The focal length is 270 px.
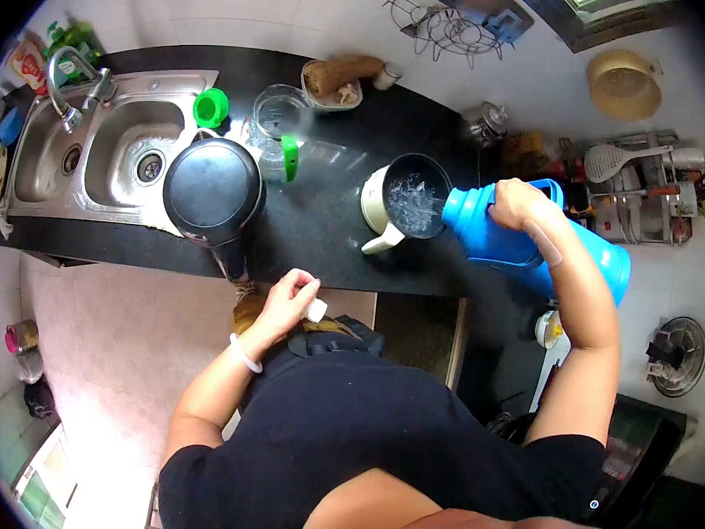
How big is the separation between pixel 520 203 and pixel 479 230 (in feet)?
0.40

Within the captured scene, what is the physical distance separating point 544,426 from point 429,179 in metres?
0.53

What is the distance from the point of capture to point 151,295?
107.3 centimetres

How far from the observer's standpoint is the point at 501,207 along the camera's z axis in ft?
1.03

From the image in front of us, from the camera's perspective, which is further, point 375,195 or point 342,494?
point 375,195

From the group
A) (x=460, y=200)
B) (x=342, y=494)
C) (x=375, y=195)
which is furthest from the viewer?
(x=375, y=195)

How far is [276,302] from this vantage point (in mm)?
382

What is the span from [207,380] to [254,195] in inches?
10.07

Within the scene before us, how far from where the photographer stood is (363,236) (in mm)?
616

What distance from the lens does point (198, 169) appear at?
27.1 centimetres

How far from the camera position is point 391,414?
204 mm

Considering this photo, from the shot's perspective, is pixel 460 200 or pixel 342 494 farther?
pixel 460 200

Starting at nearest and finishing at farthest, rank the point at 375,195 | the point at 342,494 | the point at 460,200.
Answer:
the point at 342,494
the point at 460,200
the point at 375,195

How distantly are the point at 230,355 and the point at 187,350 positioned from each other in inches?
40.78

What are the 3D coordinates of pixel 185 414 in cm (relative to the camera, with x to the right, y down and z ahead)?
(-21.7, 19.1, 25.8)

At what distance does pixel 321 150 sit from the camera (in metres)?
0.61

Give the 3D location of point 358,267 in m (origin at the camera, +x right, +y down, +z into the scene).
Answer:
(0.013, 0.007, 0.623)

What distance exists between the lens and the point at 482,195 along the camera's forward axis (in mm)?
417

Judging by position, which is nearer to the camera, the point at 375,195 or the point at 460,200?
the point at 460,200

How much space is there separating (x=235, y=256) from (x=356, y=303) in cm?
113.5

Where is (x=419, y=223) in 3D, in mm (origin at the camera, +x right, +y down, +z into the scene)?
(146, -91, 579)

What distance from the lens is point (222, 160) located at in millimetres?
281

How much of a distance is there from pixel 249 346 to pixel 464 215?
398 millimetres
